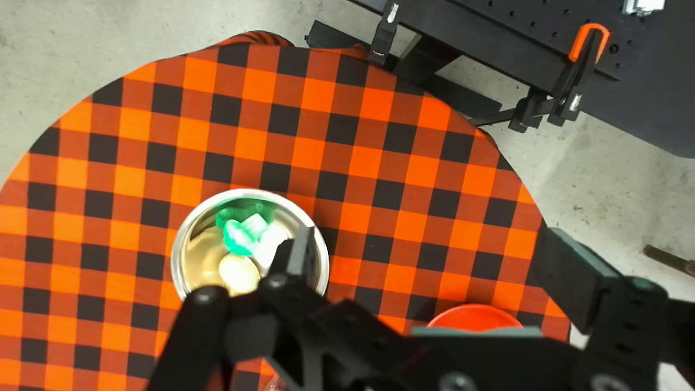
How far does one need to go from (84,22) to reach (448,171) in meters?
1.324

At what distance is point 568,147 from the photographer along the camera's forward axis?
4.378 feet

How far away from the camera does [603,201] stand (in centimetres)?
136.3

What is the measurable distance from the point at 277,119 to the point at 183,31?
0.943 m

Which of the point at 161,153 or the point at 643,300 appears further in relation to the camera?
the point at 161,153

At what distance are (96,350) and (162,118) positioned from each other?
37.5 centimetres

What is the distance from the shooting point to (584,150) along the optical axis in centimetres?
133.5

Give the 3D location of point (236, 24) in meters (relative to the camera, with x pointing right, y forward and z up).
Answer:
(-0.355, 1.275, 0.550)

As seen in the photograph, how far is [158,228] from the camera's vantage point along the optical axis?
0.583 meters

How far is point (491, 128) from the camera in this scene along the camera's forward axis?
52.15 inches

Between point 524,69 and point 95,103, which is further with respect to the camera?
point 95,103

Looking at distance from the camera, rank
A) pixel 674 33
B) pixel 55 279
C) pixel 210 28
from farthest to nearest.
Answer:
1. pixel 210 28
2. pixel 55 279
3. pixel 674 33

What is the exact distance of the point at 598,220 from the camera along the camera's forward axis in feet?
4.514

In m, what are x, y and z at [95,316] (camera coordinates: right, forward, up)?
(-0.383, 0.607, -0.183)

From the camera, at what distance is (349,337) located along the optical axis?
87 mm

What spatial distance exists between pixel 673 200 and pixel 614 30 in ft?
4.174

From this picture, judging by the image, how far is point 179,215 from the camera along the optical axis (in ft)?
1.901
